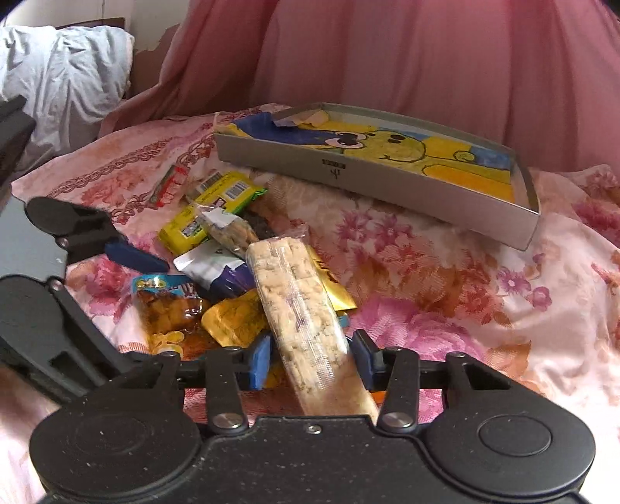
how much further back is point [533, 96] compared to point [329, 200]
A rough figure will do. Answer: 4 inches.
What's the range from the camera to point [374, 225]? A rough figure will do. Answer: 10 inches.
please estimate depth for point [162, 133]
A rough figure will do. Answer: 20 inches.
